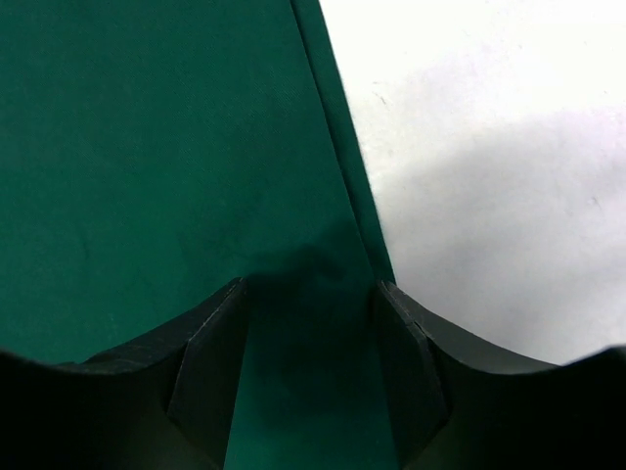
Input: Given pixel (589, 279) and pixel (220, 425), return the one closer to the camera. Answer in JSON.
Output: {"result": "pixel (220, 425)"}
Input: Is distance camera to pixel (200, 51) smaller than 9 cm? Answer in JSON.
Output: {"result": false}
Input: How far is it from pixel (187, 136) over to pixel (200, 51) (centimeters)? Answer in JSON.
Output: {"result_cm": 3.3}
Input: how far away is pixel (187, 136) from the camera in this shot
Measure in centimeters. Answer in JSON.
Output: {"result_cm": 15.1}
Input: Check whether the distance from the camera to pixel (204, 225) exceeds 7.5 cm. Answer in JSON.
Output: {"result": true}
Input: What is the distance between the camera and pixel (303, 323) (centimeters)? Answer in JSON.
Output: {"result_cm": 15.1}
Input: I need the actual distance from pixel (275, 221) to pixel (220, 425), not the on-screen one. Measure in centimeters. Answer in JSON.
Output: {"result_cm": 7.2}
